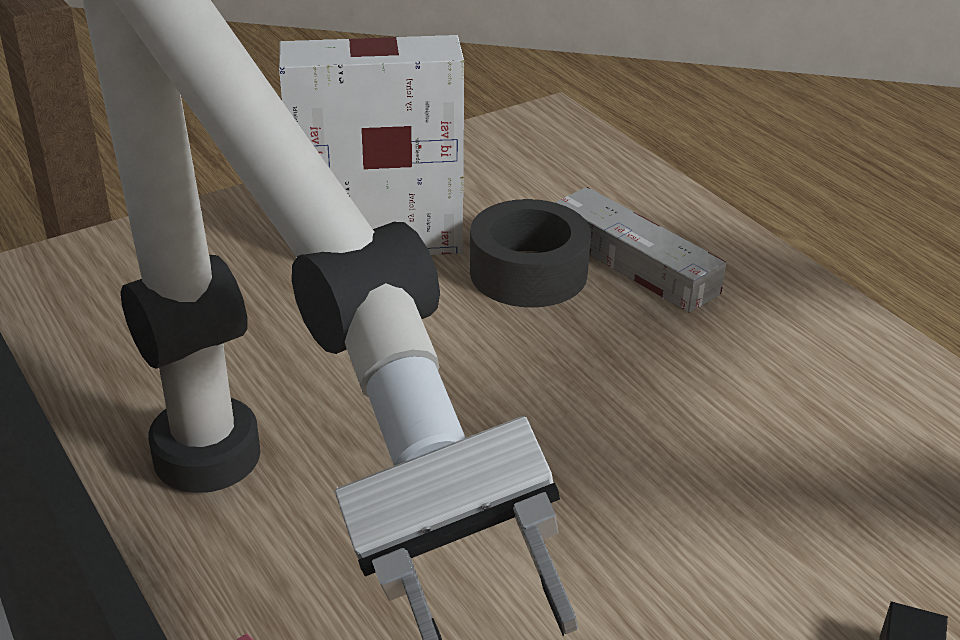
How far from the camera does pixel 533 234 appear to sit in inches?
47.83

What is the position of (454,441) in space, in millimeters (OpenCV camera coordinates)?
(-14, 67, 688)

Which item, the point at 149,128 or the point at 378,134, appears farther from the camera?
the point at 378,134

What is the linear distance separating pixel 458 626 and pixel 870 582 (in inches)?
11.67

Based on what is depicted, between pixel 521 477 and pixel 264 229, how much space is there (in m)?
0.653

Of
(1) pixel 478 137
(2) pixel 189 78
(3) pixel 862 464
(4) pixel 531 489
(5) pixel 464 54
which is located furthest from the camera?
(5) pixel 464 54

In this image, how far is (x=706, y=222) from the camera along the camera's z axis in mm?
1273

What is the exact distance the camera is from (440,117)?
1129 mm

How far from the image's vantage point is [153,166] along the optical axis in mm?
809

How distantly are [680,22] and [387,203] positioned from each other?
235.7cm

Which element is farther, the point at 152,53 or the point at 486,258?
the point at 486,258

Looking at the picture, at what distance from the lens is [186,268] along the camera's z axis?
854 millimetres

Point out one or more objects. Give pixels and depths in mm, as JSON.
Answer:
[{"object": "box", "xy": [648, 252], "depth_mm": 1160}]

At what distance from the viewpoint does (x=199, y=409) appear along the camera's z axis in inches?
36.30

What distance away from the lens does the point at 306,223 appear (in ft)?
2.432

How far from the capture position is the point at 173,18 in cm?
73.0

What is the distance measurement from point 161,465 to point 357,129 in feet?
1.181

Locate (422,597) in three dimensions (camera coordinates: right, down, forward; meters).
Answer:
(-0.030, 0.143, 0.643)
